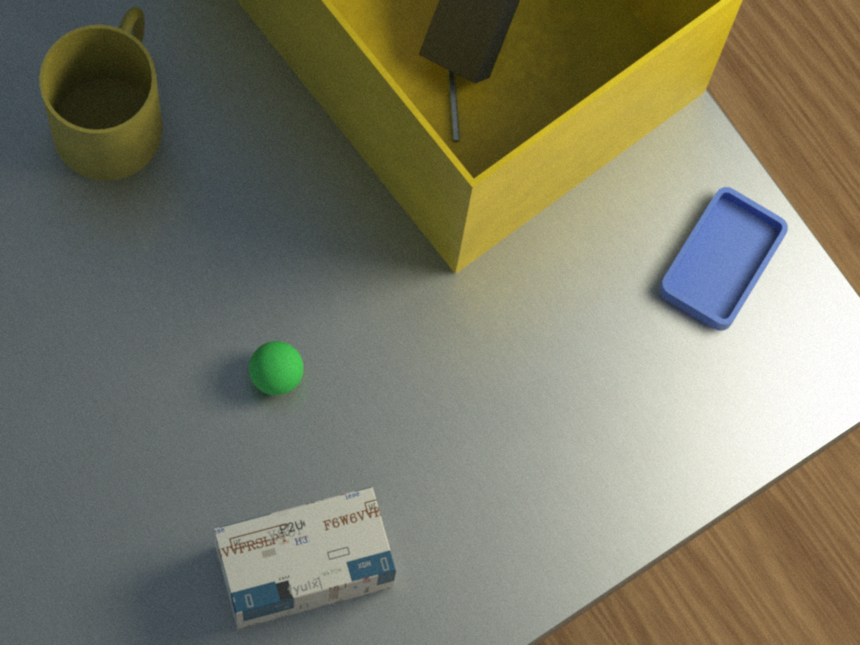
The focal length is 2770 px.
[request] Range to the surface at (x=153, y=314)?
(A) 1.07 m
(B) 2.21 m
[reply] B
[request] Compute the depth of the surface at (x=482, y=138) in camera coordinates.
(A) 0.40 m
(B) 1.27 m
(C) 2.26 m
(D) 0.71 m
[reply] C
[request] From the camera, how far is the mug at (x=103, y=97)?
(A) 2.25 m
(B) 3.99 m
[reply] A
[request] If you stretched a string from the tray at (x=723, y=259) straight to the ball at (x=276, y=368), how long would it be?
(A) 0.19 m
(B) 0.38 m
(C) 0.10 m
(D) 0.05 m
[reply] B
[request] Tell me the distance from the viewpoint to the surface at (x=171, y=135).
(A) 2.25 m
(B) 1.21 m
[reply] A
[request] Range to the tray at (x=723, y=259)?
(A) 3.61 m
(B) 5.81 m
(C) 2.24 m
[reply] C
[request] camera to the ball at (x=276, y=368) distance pls
(A) 3.52 m
(B) 2.16 m
(C) 9.34 m
(D) 5.73 m
[reply] B
[request] What is the Euclidean distance between the mug at (x=103, y=97) and the surface at (x=171, y=135)?
(A) 0.06 m
(B) 0.13 m
[reply] A
